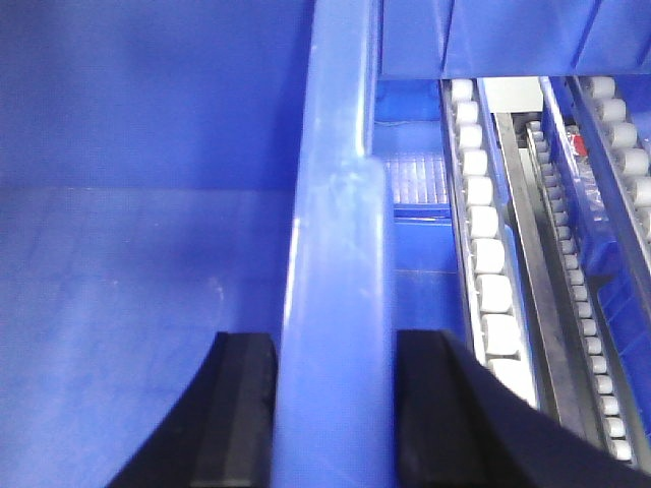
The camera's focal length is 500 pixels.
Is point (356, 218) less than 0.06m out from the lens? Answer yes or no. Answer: No.
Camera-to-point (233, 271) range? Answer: About 0.296m.
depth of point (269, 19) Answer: About 0.216m.
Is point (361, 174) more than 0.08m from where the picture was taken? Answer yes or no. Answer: Yes.
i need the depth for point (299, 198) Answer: About 0.114m.
